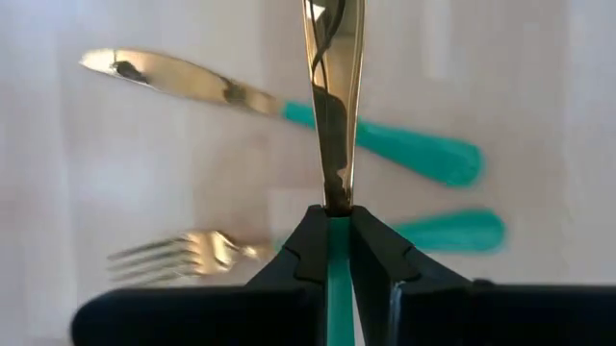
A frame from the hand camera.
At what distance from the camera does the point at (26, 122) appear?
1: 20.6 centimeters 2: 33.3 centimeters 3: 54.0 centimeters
1: 20.6 centimeters
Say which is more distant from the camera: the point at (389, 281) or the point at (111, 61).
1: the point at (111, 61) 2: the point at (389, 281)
1: the point at (111, 61)
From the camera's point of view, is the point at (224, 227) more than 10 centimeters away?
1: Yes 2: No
1: Yes
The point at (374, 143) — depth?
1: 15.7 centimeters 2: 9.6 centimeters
1: 15.7 centimeters
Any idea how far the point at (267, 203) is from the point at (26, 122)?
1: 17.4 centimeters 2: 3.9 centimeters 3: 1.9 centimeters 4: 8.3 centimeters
1: 17.4 centimeters
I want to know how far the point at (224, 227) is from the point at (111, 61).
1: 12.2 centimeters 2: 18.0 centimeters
1: 12.2 centimeters
